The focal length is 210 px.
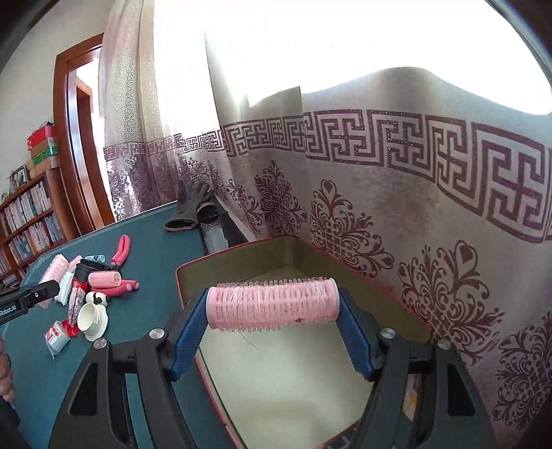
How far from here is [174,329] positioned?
0.08 meters

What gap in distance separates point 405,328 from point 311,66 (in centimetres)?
27.9

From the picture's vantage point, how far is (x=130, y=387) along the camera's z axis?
15.8 centimetres

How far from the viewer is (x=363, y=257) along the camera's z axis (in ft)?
0.70

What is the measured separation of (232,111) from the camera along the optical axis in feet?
0.85

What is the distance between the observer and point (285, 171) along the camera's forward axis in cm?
30.6

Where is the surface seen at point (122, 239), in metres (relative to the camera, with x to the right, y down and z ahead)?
(-0.370, 0.009, 0.431)

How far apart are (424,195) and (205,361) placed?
0.26 m

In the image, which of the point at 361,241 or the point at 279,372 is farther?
the point at 361,241

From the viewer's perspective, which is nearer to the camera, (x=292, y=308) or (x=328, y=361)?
(x=292, y=308)

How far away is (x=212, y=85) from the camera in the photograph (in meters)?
0.24

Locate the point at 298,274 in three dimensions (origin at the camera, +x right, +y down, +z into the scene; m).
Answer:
(0.040, 0.058, 0.314)

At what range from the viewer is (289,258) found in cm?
33.0

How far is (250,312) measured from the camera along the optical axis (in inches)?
4.05

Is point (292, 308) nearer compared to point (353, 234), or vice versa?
point (292, 308)

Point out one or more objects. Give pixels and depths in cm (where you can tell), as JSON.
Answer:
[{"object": "white cup", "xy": [90, 316]}, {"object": "red tin box", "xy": [242, 254], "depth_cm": 29.4}]

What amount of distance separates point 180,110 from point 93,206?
137.4cm

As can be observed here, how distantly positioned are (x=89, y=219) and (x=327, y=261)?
1771mm
